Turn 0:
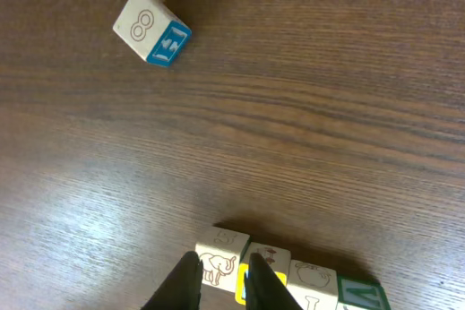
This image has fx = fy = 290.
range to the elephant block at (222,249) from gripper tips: 9.4 centimetres
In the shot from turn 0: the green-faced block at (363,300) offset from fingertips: right: 8.3 centimetres / down: 7.5 centimetres / forward: 4.9 centimetres
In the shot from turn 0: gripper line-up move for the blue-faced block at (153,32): left: 4.2 centimetres / up: 6.9 centimetres
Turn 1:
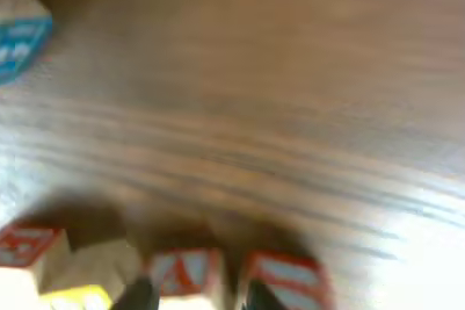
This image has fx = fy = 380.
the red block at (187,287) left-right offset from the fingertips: left: 0.3 centimetres
